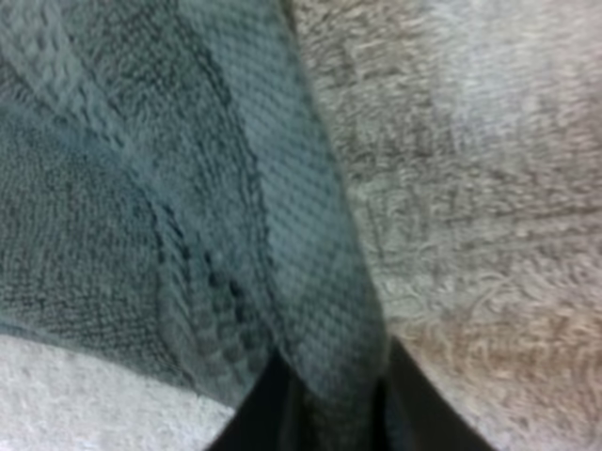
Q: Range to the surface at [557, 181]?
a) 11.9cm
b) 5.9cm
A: a
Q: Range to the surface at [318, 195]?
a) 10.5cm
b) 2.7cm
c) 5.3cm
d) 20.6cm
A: a
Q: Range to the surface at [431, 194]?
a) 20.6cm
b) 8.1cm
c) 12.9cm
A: c
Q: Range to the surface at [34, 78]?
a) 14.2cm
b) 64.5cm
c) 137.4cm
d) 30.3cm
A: a
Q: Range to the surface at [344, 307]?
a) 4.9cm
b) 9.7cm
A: b
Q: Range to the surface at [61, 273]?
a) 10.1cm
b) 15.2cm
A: b
